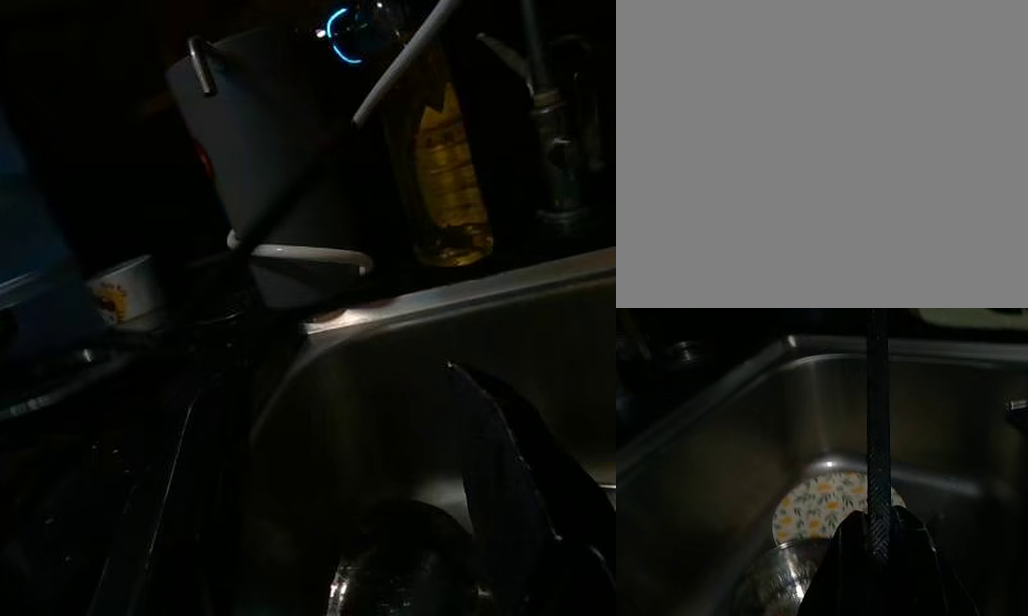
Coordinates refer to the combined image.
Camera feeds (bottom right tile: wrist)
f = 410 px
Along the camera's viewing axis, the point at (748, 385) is 19.8in out.
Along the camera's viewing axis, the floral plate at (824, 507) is 22.4in out.
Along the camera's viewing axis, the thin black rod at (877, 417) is 3.8in out.
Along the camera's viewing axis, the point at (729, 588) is 18.3in out.
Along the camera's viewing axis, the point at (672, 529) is 16.7in out.
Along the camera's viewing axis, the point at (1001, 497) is 20.1in out.
